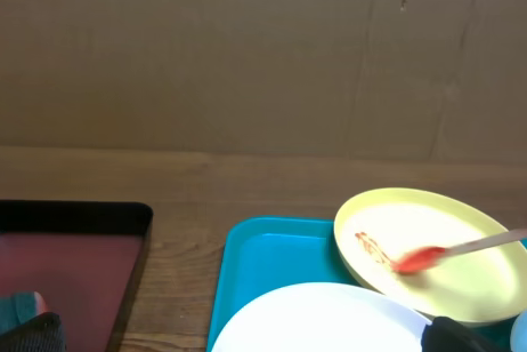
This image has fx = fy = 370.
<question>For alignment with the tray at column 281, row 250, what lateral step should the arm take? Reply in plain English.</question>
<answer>The lateral shift required before the jaws line up with the tray at column 281, row 250 is 3.8 cm to the right.</answer>
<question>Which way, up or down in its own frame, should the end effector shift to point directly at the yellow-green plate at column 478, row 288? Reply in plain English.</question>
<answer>For pointing at the yellow-green plate at column 478, row 288, the required vertical shift in the end effector's frame is down.</answer>
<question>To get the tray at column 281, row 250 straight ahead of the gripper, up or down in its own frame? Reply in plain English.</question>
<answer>In the tool frame, pointing straight at the tray at column 281, row 250 requires the gripper to move down.</answer>
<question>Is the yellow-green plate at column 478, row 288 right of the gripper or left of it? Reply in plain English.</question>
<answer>Measured against the claw, the yellow-green plate at column 478, row 288 lies right.</answer>
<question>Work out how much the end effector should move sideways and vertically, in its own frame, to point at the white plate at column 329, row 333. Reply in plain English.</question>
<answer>The in-plane displacement from the gripper axis to the white plate at column 329, row 333 amounts to 6.7 cm to the right and 15.0 cm down.</answer>
